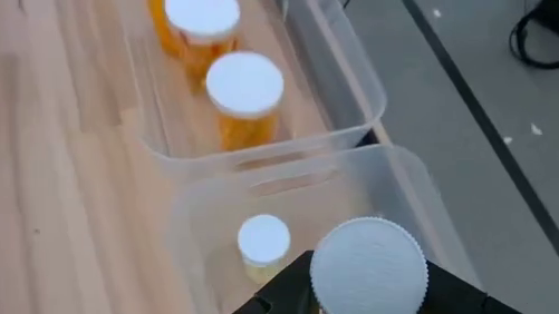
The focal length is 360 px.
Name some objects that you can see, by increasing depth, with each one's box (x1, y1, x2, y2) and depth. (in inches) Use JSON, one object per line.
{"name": "orange pill bottle", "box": [206, 51, 285, 151], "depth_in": 9.0}
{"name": "orange pill bottle", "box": [165, 0, 240, 91], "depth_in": 9.4}
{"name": "orange pill bottle", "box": [147, 0, 179, 57], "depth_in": 11.6}
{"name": "clear plastic bin", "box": [117, 0, 386, 180], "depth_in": 12.0}

